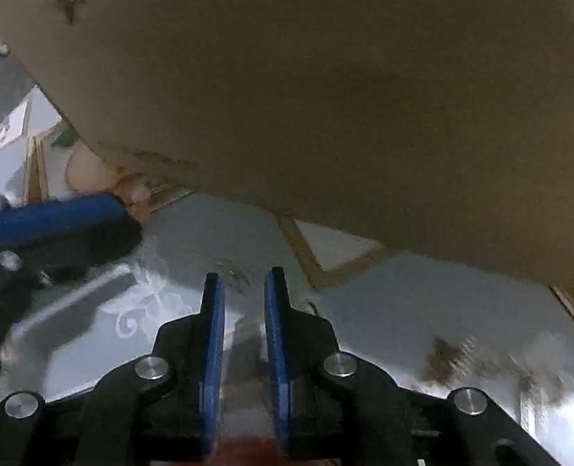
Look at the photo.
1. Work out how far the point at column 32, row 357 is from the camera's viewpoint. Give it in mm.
162 mm
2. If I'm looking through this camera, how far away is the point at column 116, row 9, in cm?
9.8 cm
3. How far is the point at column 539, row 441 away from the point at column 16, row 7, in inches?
9.0 in
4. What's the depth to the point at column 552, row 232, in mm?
100 mm
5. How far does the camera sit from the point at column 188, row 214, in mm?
184 mm
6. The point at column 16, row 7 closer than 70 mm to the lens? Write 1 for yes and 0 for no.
0
